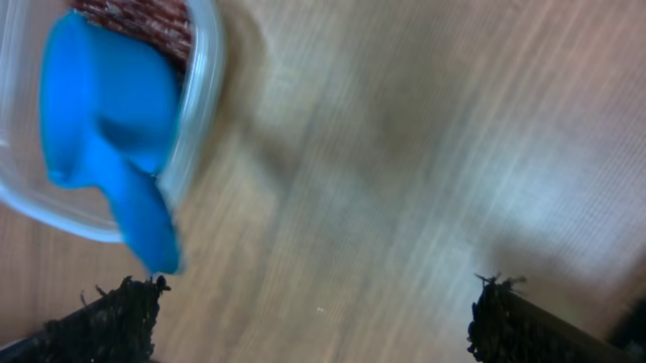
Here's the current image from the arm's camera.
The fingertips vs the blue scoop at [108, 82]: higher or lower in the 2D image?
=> lower
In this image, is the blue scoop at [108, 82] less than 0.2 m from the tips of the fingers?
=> yes
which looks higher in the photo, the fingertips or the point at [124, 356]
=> the fingertips
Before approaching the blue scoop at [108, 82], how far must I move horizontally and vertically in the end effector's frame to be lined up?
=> 0.096 m to the left, 0.050 m up
